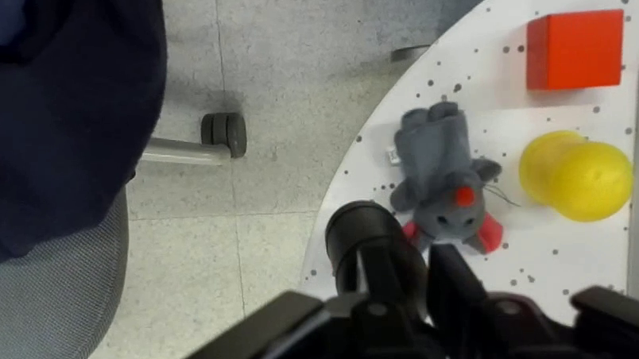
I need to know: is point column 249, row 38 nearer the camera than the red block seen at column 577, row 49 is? nope
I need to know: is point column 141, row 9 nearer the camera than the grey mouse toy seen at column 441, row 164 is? nope
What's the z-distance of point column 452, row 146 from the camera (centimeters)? 24.6 centimeters from the camera.
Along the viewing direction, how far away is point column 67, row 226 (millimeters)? 335 millimeters or so.
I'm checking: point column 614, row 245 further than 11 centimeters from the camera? yep
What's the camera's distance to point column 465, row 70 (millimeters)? Depth: 264 millimeters.
